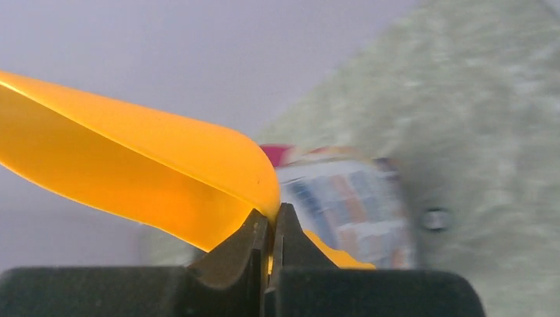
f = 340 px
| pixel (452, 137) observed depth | 51.3cm |
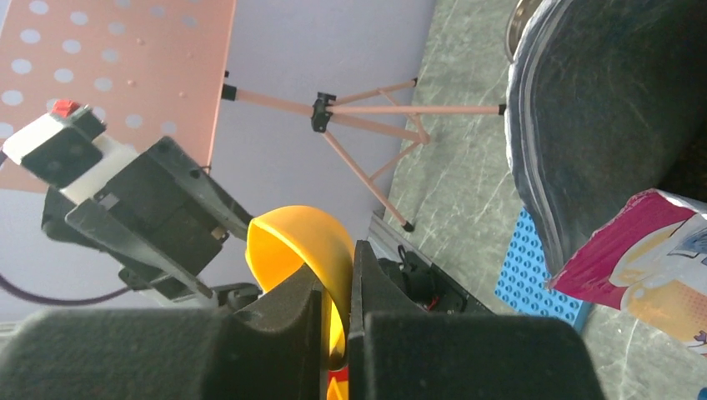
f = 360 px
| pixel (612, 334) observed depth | 42.1cm |
